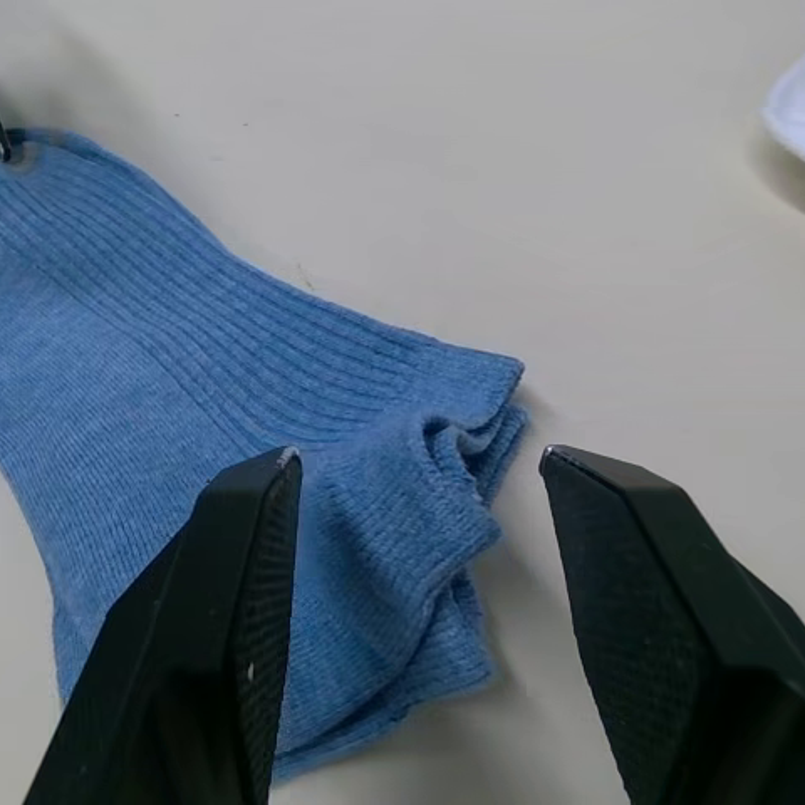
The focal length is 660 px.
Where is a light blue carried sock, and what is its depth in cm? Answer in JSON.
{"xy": [114, 356], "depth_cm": 15.7}
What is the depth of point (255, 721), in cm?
6.5
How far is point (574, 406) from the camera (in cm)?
13.7
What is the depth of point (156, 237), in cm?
17.3
